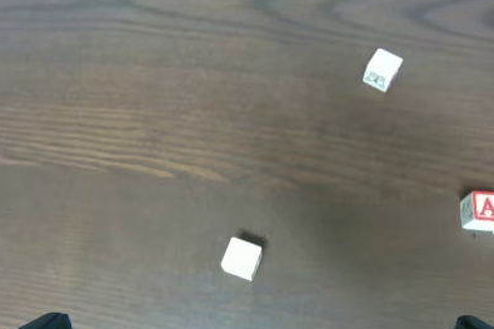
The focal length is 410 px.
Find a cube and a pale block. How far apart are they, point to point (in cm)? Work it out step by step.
Cube: pixel (383, 66), depth ≈ 45.1 cm
Pale block: pixel (244, 253), depth ≈ 38.5 cm
Gap across the image ≈ 24.9 cm
Depth gap = 45.1 - 38.5 = 6.6 cm
Distance = sqrt(gap across the image^2 + depth gap^2) = sqrt(24.9^2 + 6.6^2) = 25.8 cm
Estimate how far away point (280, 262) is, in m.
0.411
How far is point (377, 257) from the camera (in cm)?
40.8
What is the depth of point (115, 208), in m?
0.439
